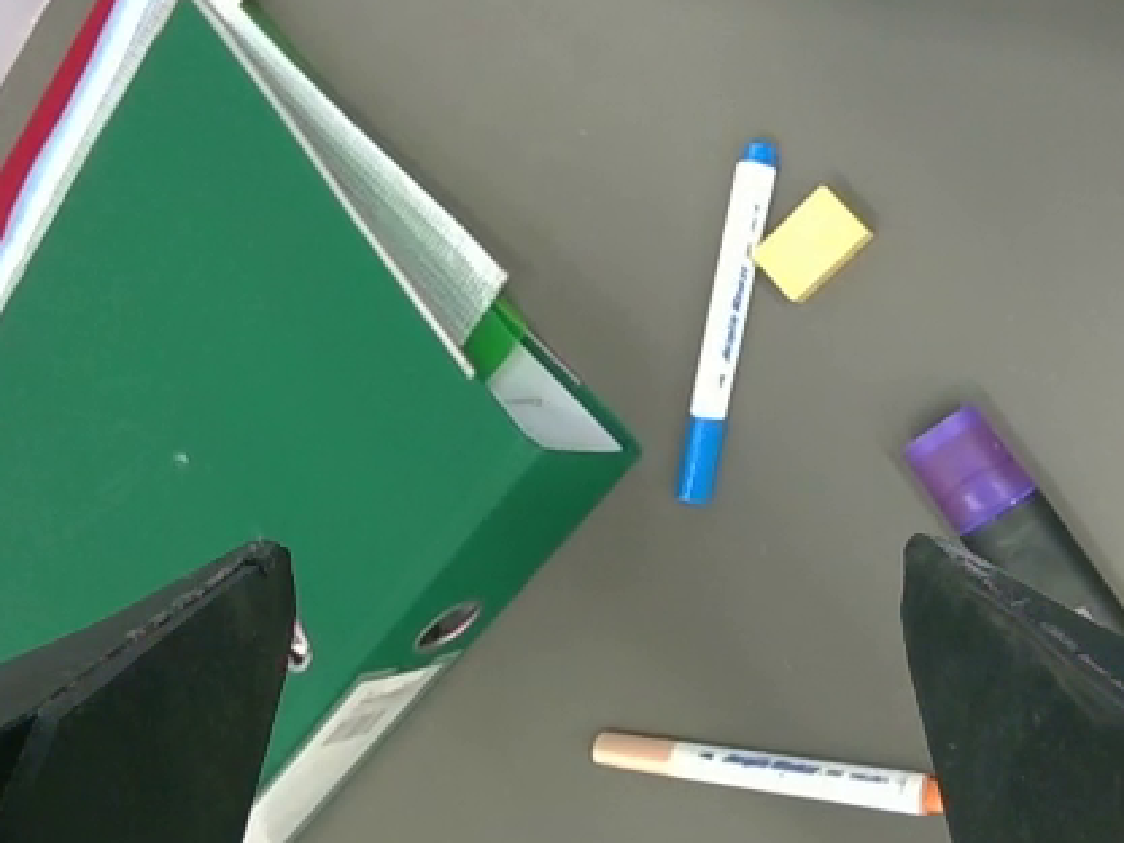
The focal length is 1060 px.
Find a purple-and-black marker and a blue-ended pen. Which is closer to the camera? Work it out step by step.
Purple-and-black marker: pixel (982, 488), depth ≈ 31.3 cm
Blue-ended pen: pixel (753, 179), depth ≈ 34.9 cm
Comparison: 31.3 < 34.9
Closer to the camera: purple-and-black marker
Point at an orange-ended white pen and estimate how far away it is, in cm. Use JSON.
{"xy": [761, 771], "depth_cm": 35.7}
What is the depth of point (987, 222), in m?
0.324
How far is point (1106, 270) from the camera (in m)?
0.309
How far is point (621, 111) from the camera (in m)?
0.377
